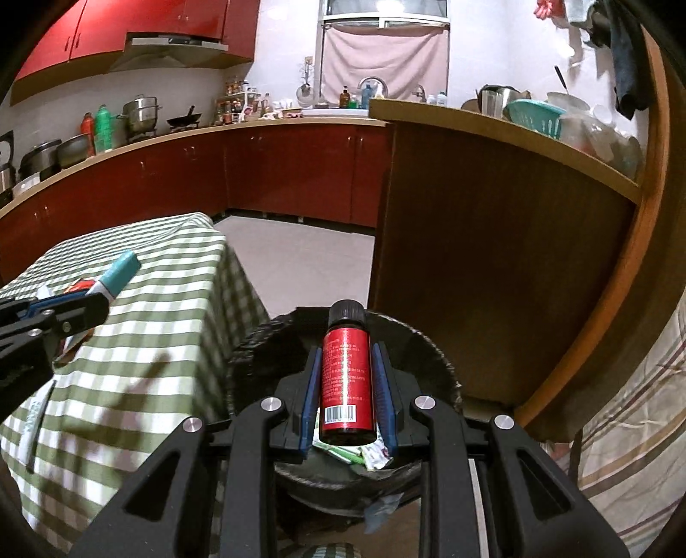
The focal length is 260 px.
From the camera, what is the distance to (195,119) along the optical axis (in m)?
1.457

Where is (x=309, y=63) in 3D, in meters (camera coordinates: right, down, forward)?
(-0.315, -1.871, 1.575)

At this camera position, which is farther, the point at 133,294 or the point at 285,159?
the point at 285,159

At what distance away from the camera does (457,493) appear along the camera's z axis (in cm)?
4.2

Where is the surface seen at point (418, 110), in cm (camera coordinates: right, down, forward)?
(11.5, -28.9, 34.5)

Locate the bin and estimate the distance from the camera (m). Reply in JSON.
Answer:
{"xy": [411, 343], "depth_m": 0.296}

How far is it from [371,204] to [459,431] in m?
1.643

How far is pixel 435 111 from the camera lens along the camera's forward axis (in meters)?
0.336

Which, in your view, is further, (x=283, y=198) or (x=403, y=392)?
(x=283, y=198)

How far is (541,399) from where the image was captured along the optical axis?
0.537 metres

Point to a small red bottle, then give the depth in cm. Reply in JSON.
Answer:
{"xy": [345, 381], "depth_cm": 10.0}

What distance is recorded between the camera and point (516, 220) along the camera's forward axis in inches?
15.87

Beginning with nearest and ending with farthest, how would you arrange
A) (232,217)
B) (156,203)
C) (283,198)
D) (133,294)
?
(133,294) < (156,203) < (283,198) < (232,217)

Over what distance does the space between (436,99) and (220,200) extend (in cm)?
184.1

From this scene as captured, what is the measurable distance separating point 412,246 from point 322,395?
0.451 meters

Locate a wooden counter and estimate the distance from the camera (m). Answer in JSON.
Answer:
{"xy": [492, 257], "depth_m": 0.458}

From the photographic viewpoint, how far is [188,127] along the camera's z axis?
4.742 feet

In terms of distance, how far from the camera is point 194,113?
161.5cm

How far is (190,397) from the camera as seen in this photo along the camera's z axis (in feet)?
0.431

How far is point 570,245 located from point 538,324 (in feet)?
0.668

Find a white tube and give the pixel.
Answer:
(36, 419)
